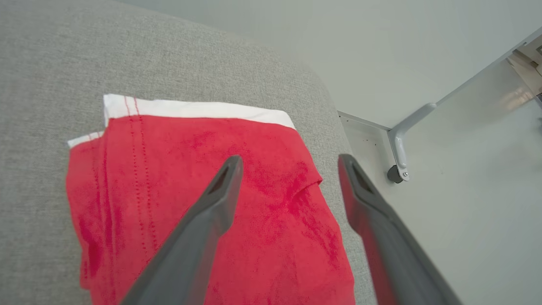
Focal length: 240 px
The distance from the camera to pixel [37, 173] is 14.6 centimeters.
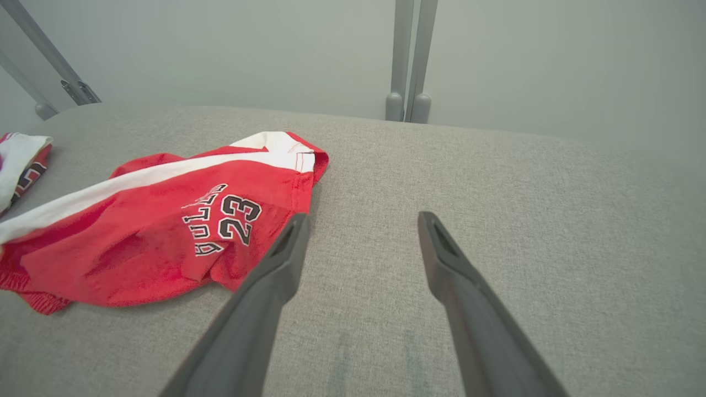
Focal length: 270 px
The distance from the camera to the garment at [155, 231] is 20.5 centimeters.
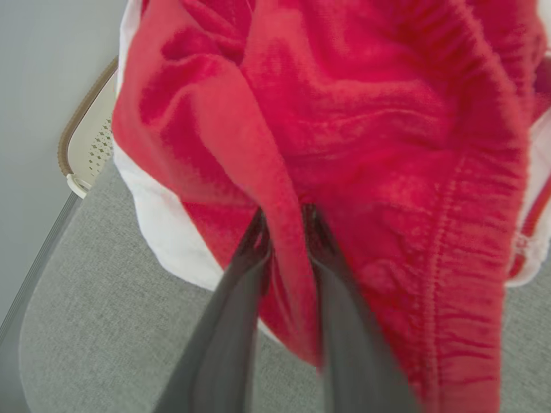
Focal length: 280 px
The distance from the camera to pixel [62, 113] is 42.2 centimeters.
